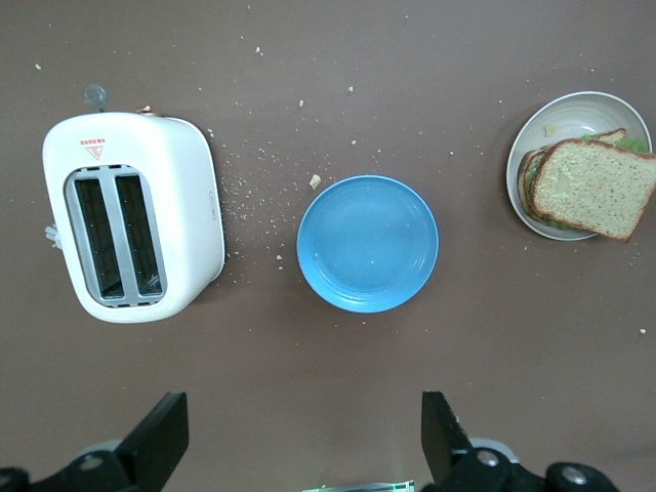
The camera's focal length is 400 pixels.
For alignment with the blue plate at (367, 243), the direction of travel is right.
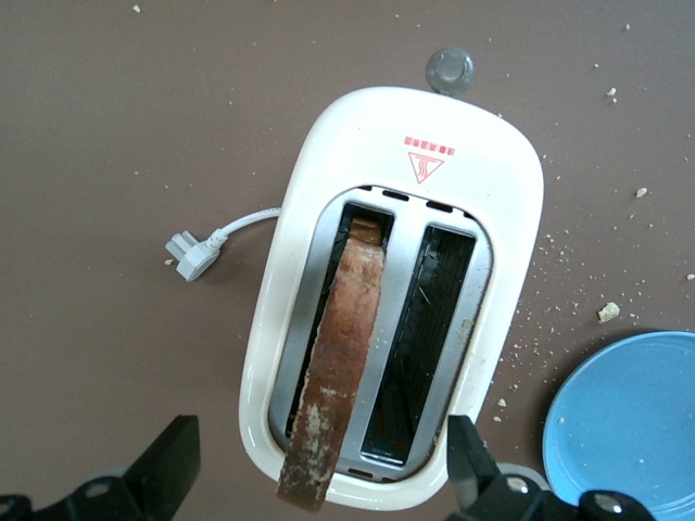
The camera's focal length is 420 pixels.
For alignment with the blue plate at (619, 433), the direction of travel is right.
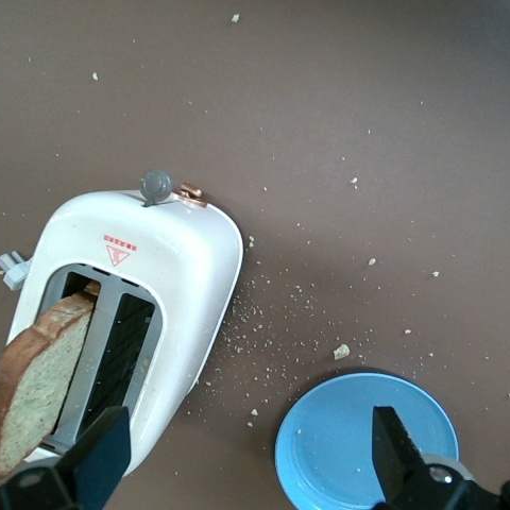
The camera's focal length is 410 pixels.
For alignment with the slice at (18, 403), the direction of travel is left.
